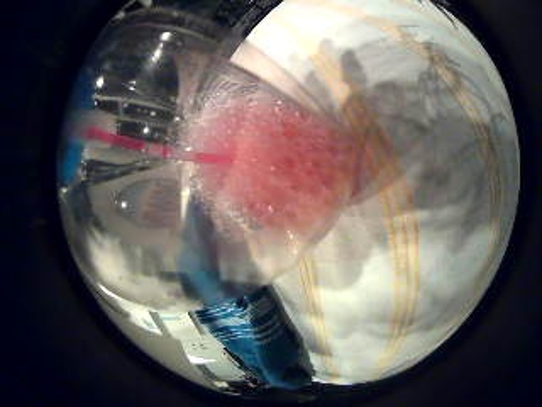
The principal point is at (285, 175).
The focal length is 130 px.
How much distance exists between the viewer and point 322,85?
87 millimetres

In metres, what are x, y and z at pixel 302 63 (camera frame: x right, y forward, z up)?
(0.013, 0.106, 0.106)

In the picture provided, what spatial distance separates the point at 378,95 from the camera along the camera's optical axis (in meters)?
0.059

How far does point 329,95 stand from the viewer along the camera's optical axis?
8.2 cm

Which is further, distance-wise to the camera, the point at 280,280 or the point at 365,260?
the point at 280,280

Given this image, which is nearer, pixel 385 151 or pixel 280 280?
pixel 385 151

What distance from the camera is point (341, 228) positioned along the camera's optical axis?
6.5cm

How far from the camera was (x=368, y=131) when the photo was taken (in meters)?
0.063

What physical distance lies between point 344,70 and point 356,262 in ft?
0.414

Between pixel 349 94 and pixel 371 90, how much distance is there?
0.015 m

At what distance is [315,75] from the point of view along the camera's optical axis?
93 mm

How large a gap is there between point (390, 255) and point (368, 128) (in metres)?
0.069

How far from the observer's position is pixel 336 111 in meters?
0.078

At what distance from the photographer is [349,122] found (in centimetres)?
7.1

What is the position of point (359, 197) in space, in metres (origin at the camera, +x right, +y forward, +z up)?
(0.038, 0.062, -0.015)

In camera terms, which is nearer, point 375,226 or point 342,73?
point 375,226

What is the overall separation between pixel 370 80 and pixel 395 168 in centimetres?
5.8

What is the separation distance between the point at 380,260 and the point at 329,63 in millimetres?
141

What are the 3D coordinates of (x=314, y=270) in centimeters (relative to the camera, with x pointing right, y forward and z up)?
(1.7, 7.1, -6.9)

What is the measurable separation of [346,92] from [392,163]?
0.054 metres

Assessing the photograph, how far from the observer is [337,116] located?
0.251 ft
